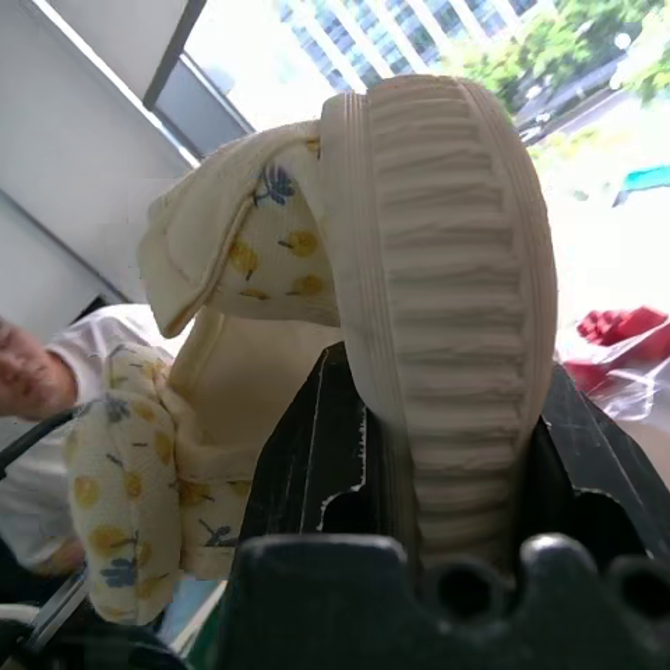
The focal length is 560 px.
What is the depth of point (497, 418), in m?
0.064
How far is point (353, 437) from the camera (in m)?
0.063
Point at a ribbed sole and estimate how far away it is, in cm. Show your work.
Location: (438, 240)
Edge pixels: (345, 336), (554, 307)
Span in the image = sqrt((554 - 345)**2 + (336 - 307)**2) = 211 px
Physical span ~ 2.5 cm
Distance from the camera = focal length * physical span / span in the image = 560 * 2.5 / 211 = 6.6 cm
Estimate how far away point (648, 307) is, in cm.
47.1
